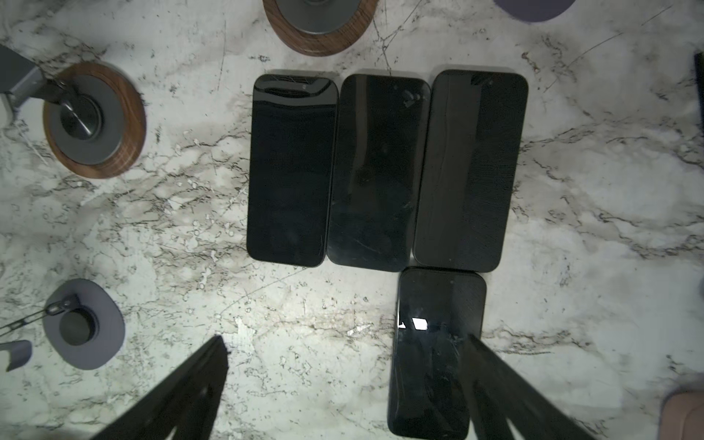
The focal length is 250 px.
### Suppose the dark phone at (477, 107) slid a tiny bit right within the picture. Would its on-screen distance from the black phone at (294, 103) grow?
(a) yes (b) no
a

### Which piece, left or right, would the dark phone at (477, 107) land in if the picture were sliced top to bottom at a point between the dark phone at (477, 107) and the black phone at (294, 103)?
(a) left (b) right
b

